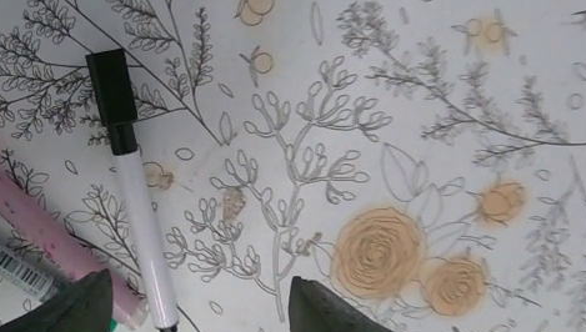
(1) does the camera sit more than 100 mm from the pink pen at (1, 194)
Format: JSON
Solution: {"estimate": true}
(2) So how far away from us is the white pen at (135, 200) in this picture? In mm, please. Format: JSON
Solution: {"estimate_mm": 180}
(3) Say how far the surface at (269, 278) is from the pink pen at (1, 194). In mm, please. Format: JSON
Solution: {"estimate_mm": 103}
